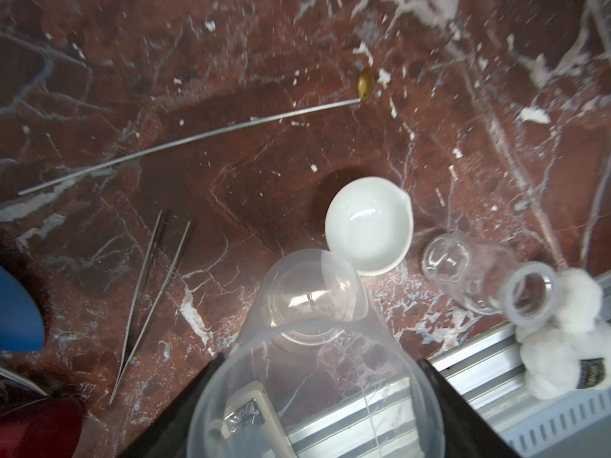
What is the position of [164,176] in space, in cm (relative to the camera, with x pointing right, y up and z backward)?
(-10.0, 3.5, -18.9)

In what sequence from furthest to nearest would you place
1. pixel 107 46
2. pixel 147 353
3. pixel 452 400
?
1. pixel 147 353
2. pixel 107 46
3. pixel 452 400

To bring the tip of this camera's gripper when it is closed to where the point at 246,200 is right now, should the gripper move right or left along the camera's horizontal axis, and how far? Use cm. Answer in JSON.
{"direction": "left", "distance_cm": 4.8}

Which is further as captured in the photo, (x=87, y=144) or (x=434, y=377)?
(x=87, y=144)

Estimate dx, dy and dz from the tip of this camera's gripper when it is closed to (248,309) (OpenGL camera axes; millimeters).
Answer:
(-48, -8, -110)

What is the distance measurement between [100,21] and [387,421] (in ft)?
0.876

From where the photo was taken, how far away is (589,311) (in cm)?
18.3

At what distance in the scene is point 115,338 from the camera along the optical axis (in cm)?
20.0

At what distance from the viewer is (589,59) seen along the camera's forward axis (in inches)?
7.91

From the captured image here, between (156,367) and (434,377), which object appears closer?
(434,377)

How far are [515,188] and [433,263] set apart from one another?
98 mm

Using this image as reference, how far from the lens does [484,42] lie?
0.194m

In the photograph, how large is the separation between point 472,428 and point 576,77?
0.286 m

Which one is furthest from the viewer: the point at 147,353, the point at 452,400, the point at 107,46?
the point at 147,353

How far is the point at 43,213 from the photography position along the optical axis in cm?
18.7

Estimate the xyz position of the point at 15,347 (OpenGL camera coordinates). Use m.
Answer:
(-0.204, -0.078, -0.193)

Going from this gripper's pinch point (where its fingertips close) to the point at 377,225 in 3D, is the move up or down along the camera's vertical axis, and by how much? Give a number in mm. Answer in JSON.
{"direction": "up", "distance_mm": 53}

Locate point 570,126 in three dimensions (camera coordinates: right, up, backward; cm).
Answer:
(22.7, 8.2, -20.6)

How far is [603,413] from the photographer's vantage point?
0.236m

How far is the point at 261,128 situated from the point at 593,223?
0.301 m

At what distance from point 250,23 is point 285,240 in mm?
146

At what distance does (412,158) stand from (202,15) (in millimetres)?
178

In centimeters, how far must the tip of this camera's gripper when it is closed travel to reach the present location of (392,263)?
11.3

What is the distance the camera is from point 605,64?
202mm

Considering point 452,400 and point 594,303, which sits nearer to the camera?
point 452,400

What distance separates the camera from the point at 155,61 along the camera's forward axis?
18.1cm

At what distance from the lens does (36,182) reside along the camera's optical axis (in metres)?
0.184
